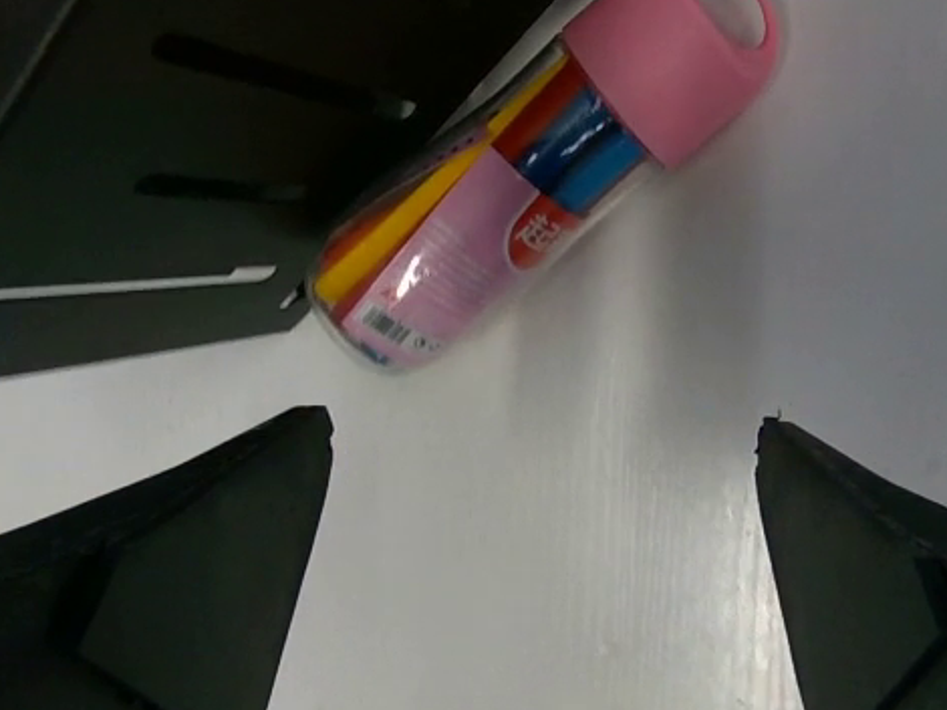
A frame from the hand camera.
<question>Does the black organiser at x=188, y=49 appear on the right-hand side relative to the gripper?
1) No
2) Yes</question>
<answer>1</answer>
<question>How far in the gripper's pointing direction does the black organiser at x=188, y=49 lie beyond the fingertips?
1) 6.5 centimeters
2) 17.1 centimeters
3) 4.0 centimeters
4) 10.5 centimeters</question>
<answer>3</answer>
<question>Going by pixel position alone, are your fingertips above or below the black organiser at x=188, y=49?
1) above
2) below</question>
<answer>2</answer>
